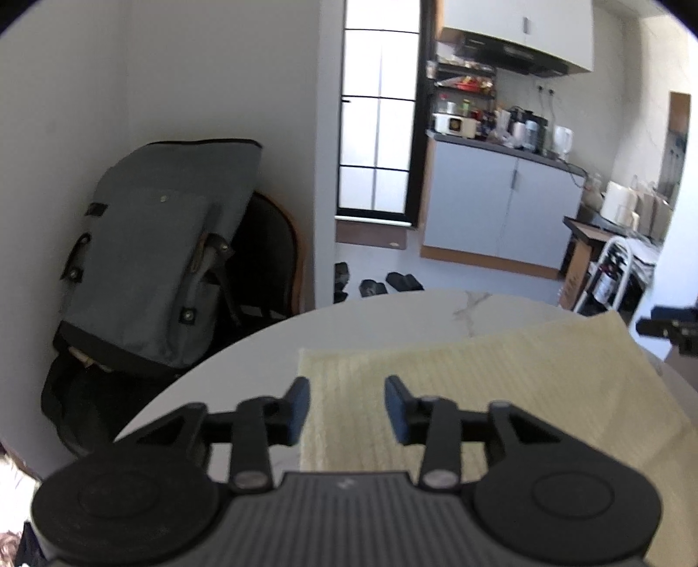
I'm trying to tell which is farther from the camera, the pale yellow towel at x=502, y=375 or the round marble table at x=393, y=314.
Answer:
round marble table
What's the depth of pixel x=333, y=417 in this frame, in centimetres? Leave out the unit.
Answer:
18.8
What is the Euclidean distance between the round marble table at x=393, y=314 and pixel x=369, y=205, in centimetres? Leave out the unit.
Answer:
226.2
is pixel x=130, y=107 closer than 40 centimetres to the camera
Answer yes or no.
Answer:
no
